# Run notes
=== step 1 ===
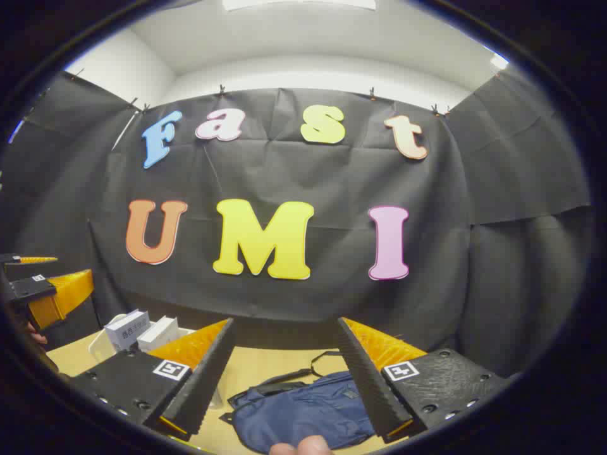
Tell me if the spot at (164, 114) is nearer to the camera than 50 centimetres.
no
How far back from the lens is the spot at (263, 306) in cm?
69.4 centimetres
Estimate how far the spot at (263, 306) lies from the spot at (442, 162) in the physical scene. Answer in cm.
107.7 centimetres
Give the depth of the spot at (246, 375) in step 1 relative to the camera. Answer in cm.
51.3 centimetres
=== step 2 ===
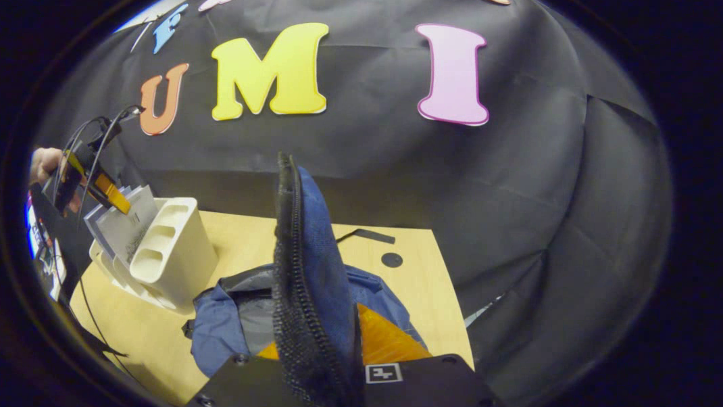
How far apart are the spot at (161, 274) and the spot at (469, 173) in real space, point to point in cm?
74.8 centimetres
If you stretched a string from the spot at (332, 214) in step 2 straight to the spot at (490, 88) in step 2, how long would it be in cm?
61.6 centimetres
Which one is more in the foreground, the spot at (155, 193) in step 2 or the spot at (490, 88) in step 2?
the spot at (490, 88) in step 2
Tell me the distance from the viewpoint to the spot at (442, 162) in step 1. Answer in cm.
80.1 centimetres
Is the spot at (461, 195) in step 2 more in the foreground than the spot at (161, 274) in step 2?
no
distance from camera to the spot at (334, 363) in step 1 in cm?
65.0 centimetres
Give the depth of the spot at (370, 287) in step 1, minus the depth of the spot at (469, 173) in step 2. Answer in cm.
16.0 centimetres
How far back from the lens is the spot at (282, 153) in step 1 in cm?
80.8 centimetres
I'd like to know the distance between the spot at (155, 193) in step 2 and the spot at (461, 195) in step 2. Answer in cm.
109.2 centimetres
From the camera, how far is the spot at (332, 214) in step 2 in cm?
68.5 centimetres
